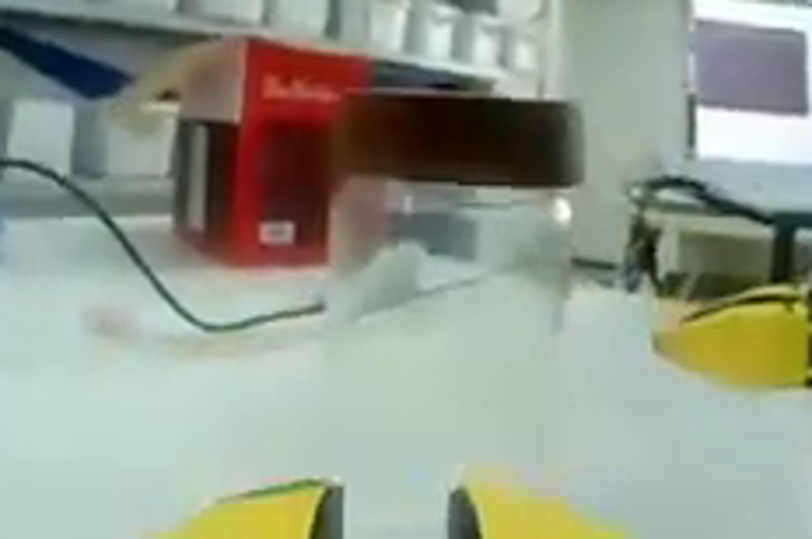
From end to end, how long is the brown lid at (393, 134)? I need it in centimetres. No need to be exact.
around 7cm

Exceeds 6cm in width: the brown lid at (393, 134)? True or false?
false

